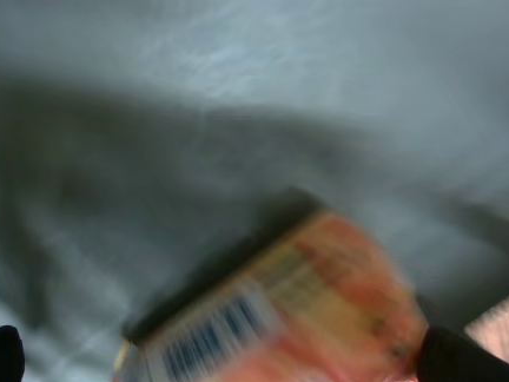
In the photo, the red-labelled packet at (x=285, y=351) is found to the right of the gripper.
